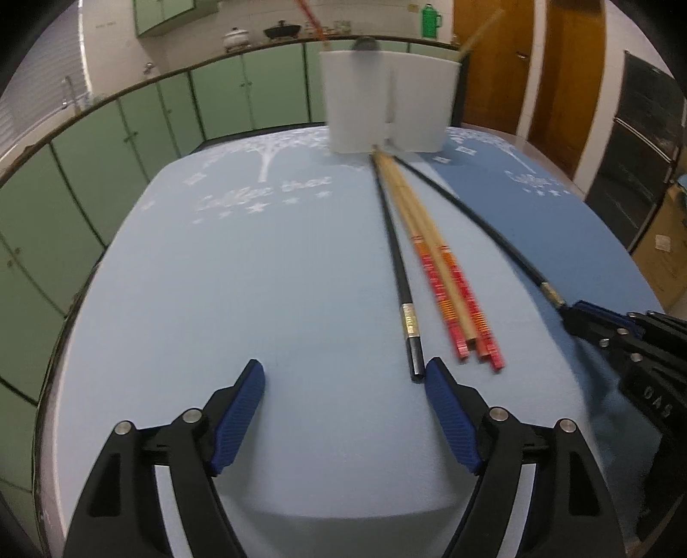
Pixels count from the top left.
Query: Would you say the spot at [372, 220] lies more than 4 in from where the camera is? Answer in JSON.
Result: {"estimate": true}
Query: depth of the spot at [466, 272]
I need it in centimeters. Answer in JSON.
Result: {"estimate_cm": 15.8}
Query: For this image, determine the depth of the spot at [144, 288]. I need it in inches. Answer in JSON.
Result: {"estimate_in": 6.2}
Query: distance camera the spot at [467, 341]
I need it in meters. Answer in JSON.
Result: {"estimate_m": 0.123}
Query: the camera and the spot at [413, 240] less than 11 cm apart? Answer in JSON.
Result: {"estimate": false}
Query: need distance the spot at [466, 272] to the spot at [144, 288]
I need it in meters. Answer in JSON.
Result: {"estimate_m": 0.231}
